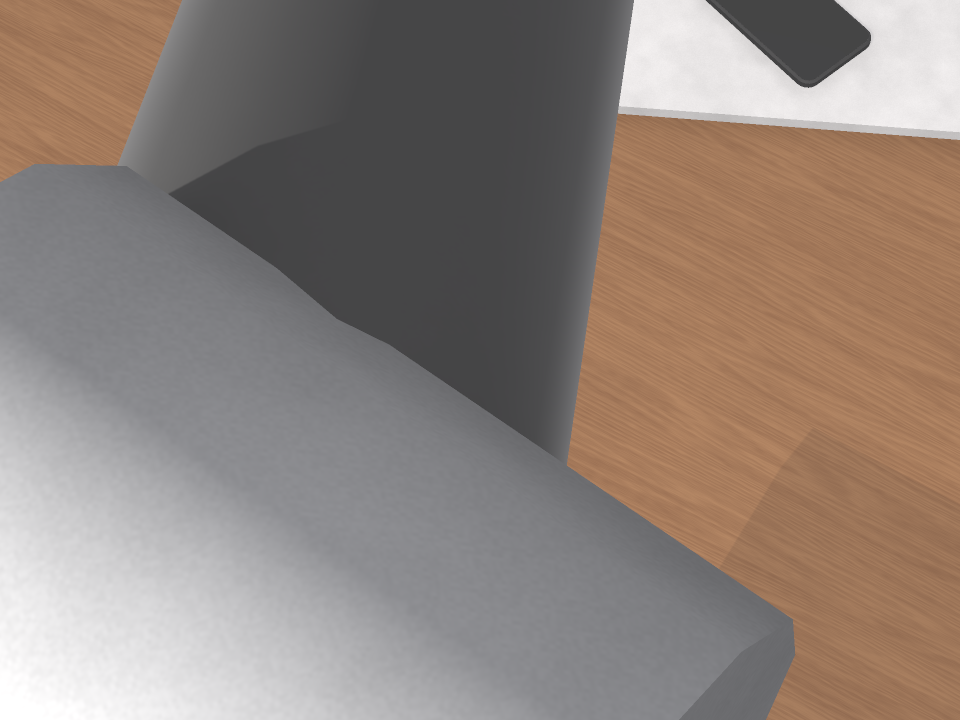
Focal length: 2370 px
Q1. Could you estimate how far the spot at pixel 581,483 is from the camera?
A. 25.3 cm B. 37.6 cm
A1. A

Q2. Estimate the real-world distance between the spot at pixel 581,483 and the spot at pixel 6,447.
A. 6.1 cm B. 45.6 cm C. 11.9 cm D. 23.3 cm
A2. A

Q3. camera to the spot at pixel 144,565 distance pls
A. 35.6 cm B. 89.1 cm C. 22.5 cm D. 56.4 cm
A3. C

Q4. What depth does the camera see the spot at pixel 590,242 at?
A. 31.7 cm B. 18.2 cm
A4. A

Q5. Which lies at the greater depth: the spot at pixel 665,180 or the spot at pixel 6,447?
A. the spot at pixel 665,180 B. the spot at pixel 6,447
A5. A

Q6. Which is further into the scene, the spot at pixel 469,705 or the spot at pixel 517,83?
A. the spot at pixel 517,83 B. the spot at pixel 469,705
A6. A

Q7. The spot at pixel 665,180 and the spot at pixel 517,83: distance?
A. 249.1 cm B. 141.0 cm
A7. B

